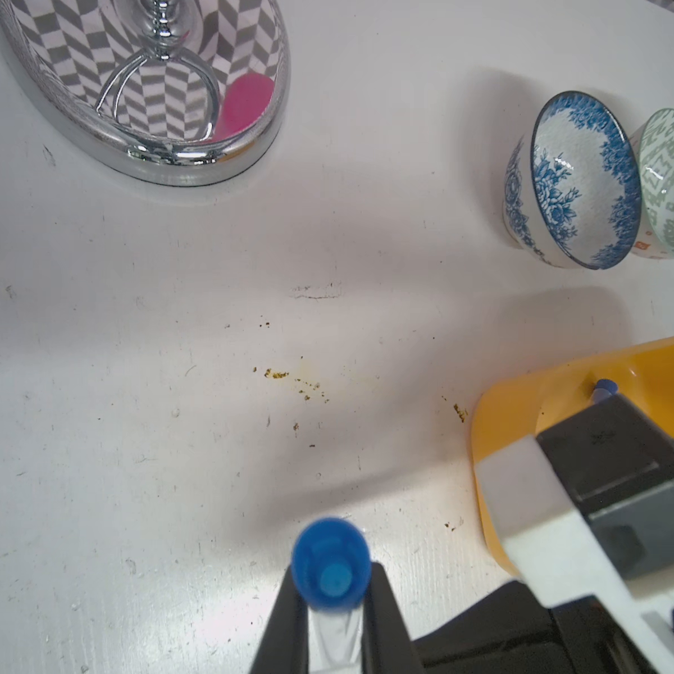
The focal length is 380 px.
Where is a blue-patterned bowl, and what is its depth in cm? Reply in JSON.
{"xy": [574, 209], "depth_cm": 32.8}
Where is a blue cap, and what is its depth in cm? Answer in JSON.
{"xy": [331, 553], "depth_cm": 8.1}
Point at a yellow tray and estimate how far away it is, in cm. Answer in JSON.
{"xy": [668, 375], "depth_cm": 34.4}
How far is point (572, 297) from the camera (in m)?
0.356
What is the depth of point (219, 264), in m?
0.231
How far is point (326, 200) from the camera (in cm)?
26.2
